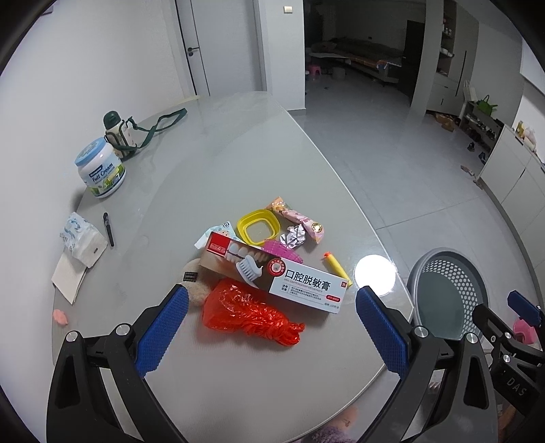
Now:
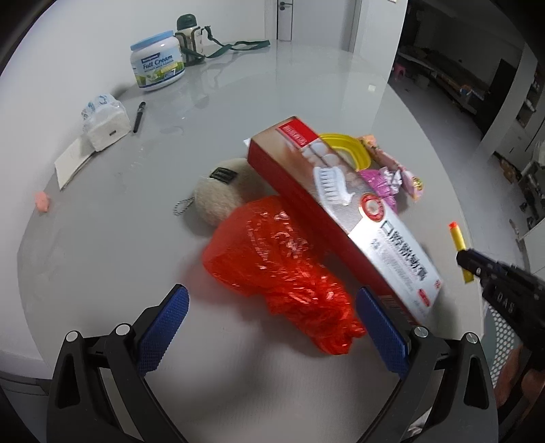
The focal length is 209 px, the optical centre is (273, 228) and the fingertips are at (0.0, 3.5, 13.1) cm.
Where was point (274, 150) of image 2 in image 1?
[211, 265]
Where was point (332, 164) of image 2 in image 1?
[245, 254]
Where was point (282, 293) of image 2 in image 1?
[248, 323]
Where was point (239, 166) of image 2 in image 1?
[196, 266]
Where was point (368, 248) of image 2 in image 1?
[280, 292]
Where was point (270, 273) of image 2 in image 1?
[238, 316]
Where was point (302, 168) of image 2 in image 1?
[229, 268]
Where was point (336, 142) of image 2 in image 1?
[253, 217]
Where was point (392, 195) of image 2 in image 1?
[299, 244]
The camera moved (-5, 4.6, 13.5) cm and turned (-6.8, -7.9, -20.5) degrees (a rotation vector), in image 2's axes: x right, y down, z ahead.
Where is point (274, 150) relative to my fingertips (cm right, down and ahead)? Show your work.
Match in image 1: (211, 265)
Lens distortion: too large to triangulate
Depth ≈ 15.6 cm
Right of the camera ≈ 0.1 cm
Down from the camera ≈ -6.1 cm
From the fingertips = (right, down, depth) − fingertips = (0.1, -6.1, 15.6) − (0.0, 3.5, 13.1) = (0.1, -9.6, 2.5) cm
Would closing now pinch that exact spot? no
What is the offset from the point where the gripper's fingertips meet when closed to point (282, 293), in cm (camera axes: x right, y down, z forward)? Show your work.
Match in image 1: (248, 323)
Lens distortion: too large to triangulate
Depth ≈ 13.7 cm
Right of the camera = (x − centre x) × depth / focal length = (282 − 273) × 13.7 / 209 = 0.6 cm
Down from the camera = (y − centre y) × depth / focal length = (293 − 228) × 13.7 / 209 = 4.3 cm
From the fingertips = (right, down, depth) − fingertips = (0.6, 4.3, 13.7) − (0.0, 3.5, 13.1) = (0.6, 0.8, 0.6) cm
Would closing now pinch that exact spot? maybe
